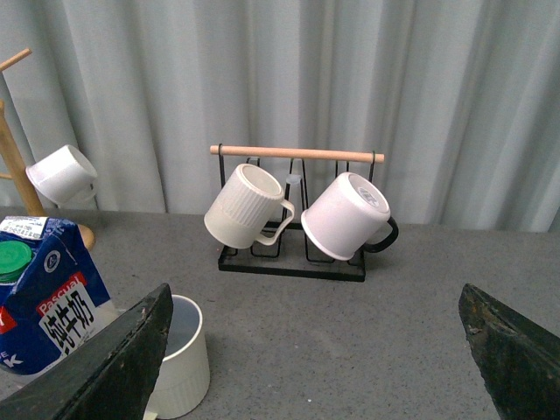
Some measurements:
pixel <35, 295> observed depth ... 20.8 centimeters.
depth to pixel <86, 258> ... 24.3 centimeters.
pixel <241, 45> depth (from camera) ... 54.4 centimeters.
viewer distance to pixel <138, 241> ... 61.0 centimeters.
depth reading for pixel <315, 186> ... 56.7 centimeters.
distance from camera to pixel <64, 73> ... 58.6 centimeters.
